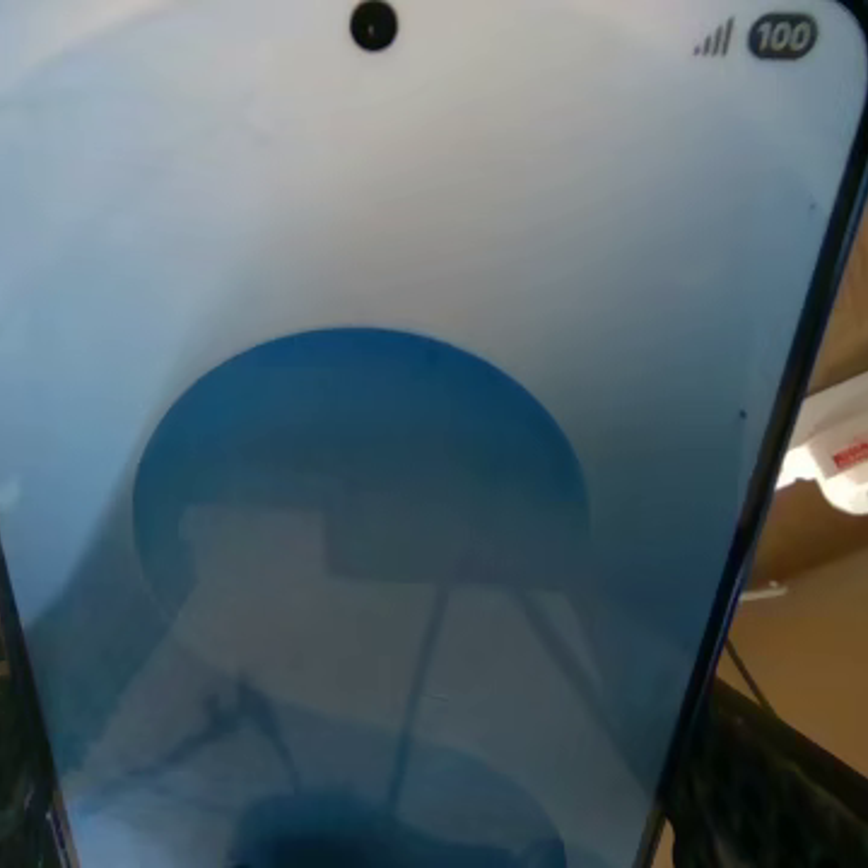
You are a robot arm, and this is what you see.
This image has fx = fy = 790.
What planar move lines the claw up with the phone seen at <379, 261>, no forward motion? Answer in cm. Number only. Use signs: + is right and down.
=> 0.2, -5.7
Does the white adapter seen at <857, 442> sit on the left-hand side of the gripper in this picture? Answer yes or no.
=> no
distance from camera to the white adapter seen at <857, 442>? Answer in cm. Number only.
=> 39.1
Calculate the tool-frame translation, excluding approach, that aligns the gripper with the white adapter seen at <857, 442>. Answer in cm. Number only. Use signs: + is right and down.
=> 24.3, 10.3
